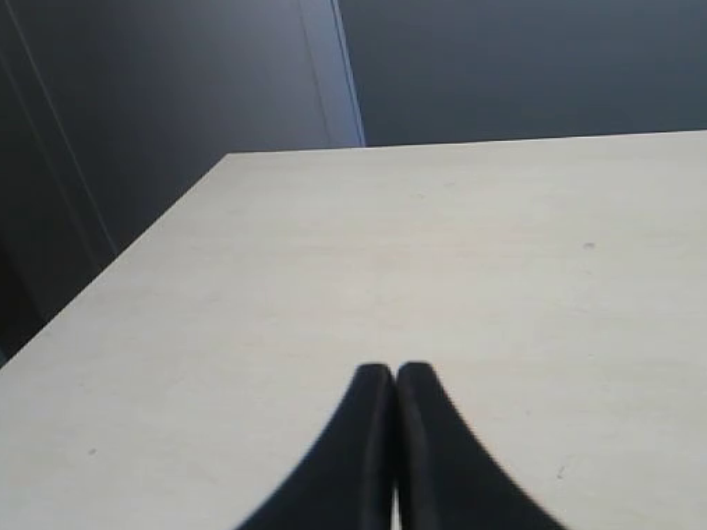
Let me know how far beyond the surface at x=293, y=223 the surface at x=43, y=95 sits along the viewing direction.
Looks like 67.3 cm.

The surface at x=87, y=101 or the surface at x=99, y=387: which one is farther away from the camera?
The surface at x=87, y=101 is the farther one.

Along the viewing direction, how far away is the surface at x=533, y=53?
93.6 cm, roughly.

